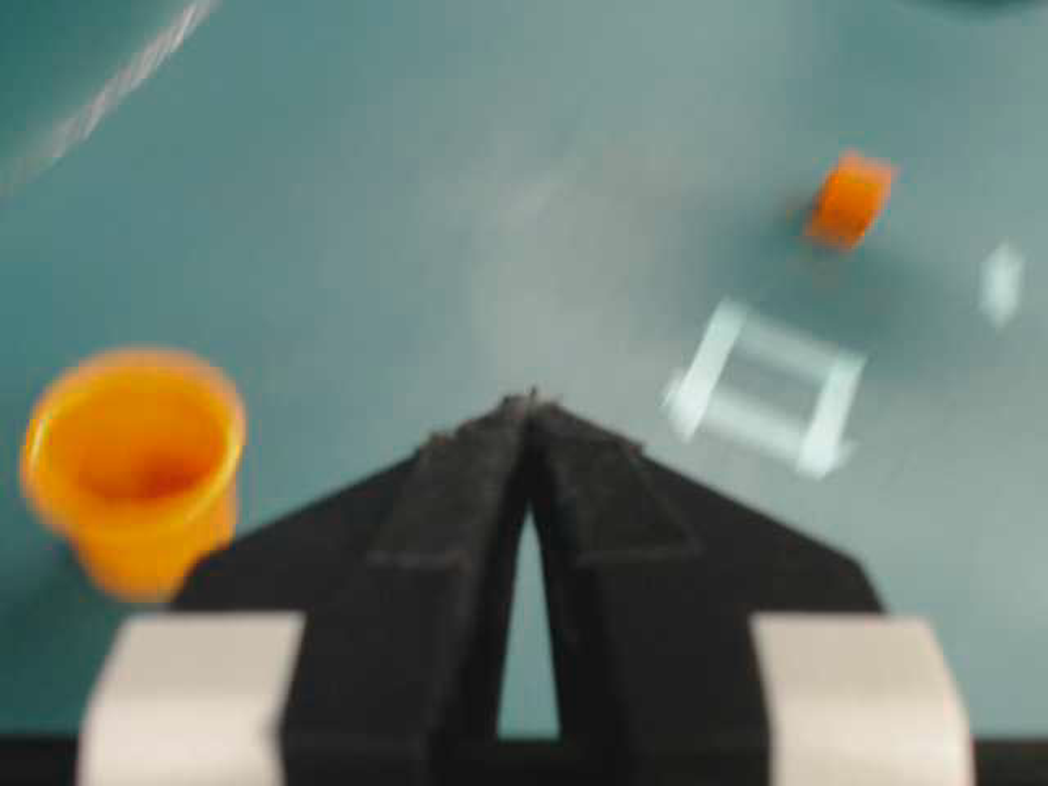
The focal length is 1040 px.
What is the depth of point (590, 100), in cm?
52.5
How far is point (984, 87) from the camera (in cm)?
58.2
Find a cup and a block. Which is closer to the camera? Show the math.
Cup: pixel (136, 467), depth ≈ 36.2 cm
Block: pixel (850, 198), depth ≈ 48.2 cm
Comparison: 36.2 < 48.2
Closer: cup
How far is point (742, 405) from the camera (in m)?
0.429
